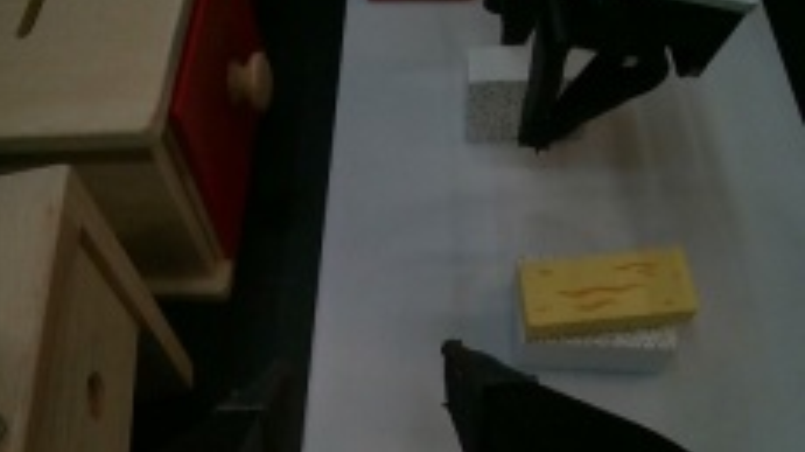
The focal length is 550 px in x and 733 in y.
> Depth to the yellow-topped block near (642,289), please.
242 mm
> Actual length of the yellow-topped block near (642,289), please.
73 mm
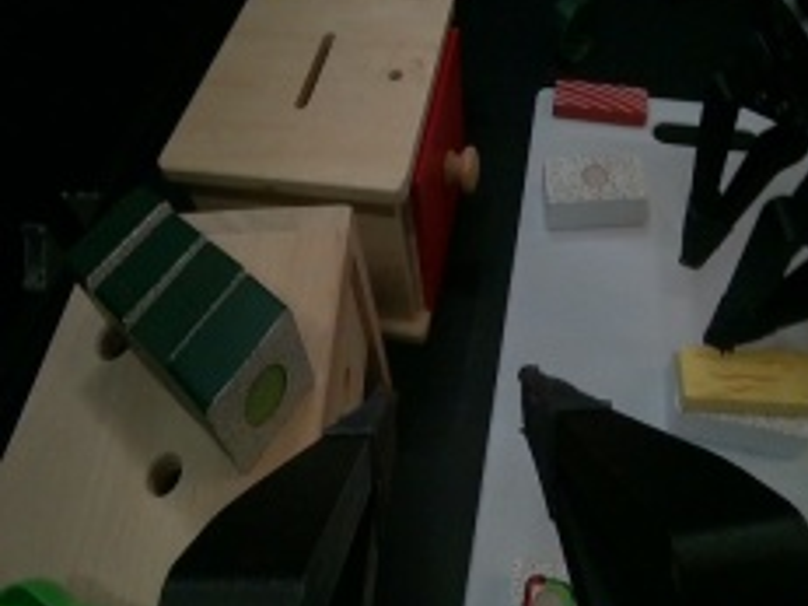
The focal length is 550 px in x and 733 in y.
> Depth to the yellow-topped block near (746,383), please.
290 mm
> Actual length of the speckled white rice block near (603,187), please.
67 mm
